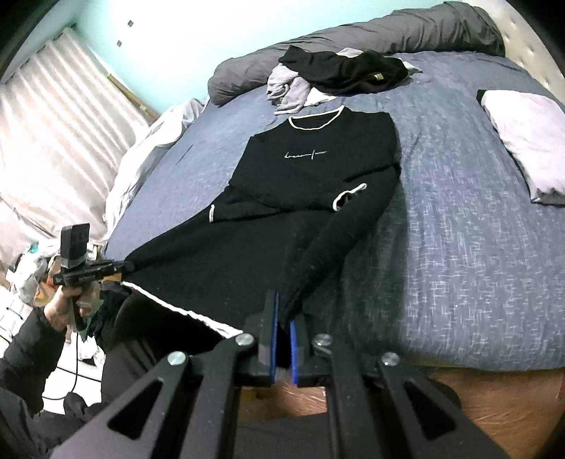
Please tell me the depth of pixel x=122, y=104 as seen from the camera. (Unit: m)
1.350 m
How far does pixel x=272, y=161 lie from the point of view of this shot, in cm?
51.6 cm
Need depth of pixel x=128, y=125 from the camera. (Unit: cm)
146.0 cm
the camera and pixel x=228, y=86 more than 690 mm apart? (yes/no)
yes
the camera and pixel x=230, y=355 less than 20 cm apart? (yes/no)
yes
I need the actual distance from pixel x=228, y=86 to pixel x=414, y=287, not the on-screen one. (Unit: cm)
136.4 cm
